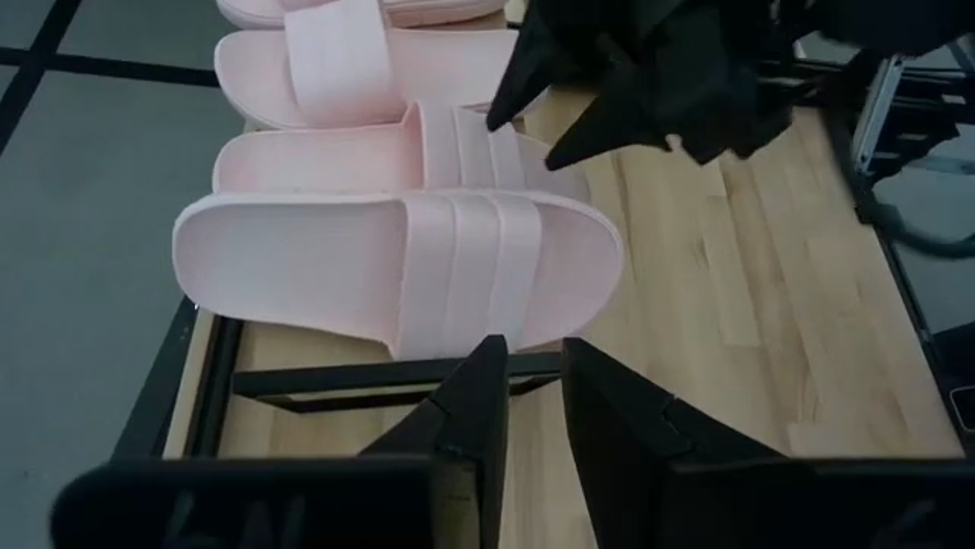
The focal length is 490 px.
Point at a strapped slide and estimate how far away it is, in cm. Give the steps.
Position in the image: (428, 269)
Edges: (177, 278), (620, 272)
Size in pixels = sqrt((620 - 177)^2 + (278 - 272)^2) = 443 px
Physical size ≈ 26.3 cm
Depth = focal length * physical size / size in pixels = 490 * 26.3 / 443 = 29.1 cm
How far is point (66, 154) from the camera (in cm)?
141.4
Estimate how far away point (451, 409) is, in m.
0.071
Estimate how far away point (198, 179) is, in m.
1.444
